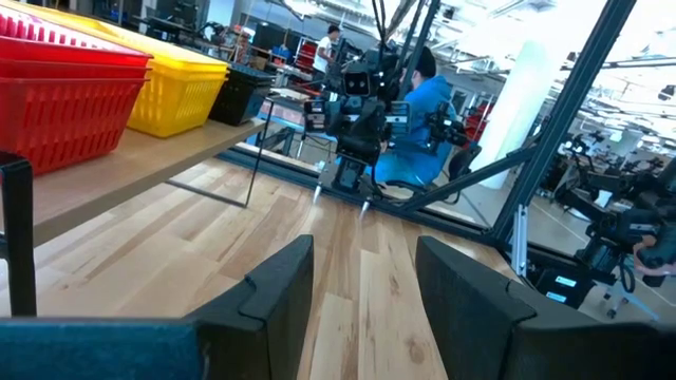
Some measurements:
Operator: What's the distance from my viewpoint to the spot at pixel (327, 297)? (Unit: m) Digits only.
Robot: 0.411
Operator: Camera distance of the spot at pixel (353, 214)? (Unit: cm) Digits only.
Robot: 68.5
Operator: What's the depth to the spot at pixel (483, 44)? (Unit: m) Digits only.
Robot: 3.552
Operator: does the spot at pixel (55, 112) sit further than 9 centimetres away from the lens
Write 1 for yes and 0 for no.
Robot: 1
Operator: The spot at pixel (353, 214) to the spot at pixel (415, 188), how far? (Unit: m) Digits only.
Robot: 0.164
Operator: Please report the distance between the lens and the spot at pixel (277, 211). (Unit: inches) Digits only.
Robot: 23.2
